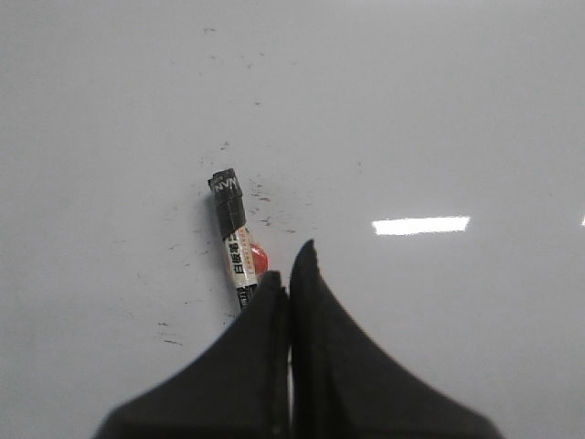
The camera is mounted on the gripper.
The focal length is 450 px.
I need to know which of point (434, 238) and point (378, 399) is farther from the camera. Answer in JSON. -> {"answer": "point (434, 238)"}
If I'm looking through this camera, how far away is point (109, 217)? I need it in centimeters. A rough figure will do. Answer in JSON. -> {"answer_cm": 33}
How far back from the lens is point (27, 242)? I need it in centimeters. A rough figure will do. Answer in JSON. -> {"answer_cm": 33}
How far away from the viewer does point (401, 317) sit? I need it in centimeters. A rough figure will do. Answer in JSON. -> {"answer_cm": 32}
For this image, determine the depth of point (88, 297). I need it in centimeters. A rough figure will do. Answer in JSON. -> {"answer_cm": 32}
